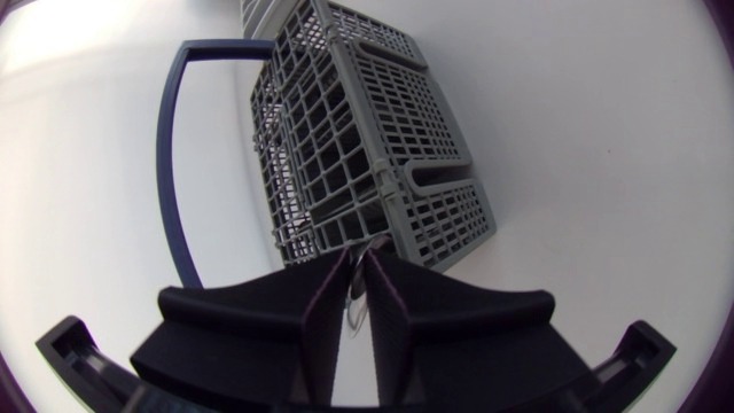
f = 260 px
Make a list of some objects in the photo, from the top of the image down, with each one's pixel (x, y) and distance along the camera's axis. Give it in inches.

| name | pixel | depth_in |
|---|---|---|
| blue plastic handle frame | [190, 51] | 6.1 |
| gray plastic cutlery basket | [354, 138] | 5.7 |

